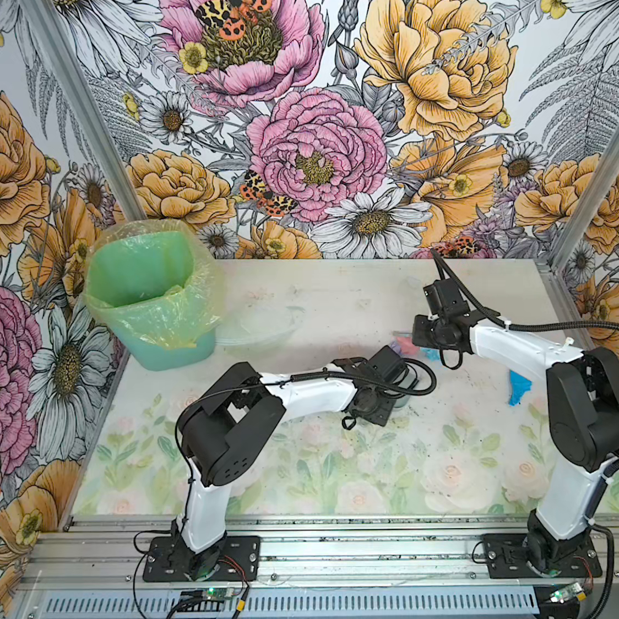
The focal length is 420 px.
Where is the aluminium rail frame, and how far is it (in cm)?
(313, 566), 74.9 cm
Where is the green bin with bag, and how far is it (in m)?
(158, 284), 1.000 m
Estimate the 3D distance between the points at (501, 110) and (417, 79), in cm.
20.9
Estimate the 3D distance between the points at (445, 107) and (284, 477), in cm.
85.8
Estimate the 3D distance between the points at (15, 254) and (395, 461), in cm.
79.9
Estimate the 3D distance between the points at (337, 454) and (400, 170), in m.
0.69
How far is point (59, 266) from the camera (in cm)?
82.7
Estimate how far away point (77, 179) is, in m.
0.89
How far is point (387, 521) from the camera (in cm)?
82.2
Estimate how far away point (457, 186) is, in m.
1.08
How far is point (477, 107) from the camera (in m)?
0.93
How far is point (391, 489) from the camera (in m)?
0.84
